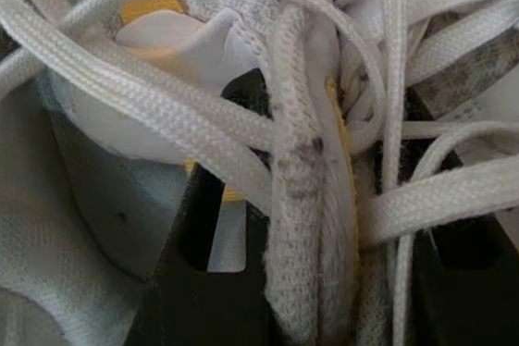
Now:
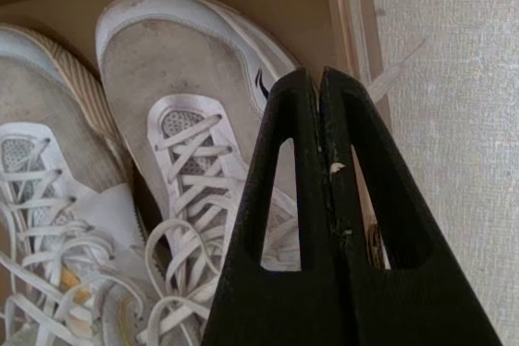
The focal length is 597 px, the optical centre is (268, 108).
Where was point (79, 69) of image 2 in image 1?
out of view
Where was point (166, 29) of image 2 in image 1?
out of view
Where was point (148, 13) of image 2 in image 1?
out of view
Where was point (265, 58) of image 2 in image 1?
out of view
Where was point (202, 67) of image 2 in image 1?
out of view
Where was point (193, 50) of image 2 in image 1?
out of view
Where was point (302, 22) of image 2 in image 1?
out of view
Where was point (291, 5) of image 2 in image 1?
out of view
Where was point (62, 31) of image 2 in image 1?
out of view
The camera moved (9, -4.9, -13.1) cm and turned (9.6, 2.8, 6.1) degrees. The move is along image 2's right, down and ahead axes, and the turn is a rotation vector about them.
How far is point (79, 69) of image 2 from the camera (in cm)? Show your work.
Match in image 1: out of view, so can't triangulate
Estimated depth: about 32.0 cm
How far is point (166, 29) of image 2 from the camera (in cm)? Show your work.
Match in image 1: out of view, so can't triangulate
Estimated depth: about 28.5 cm
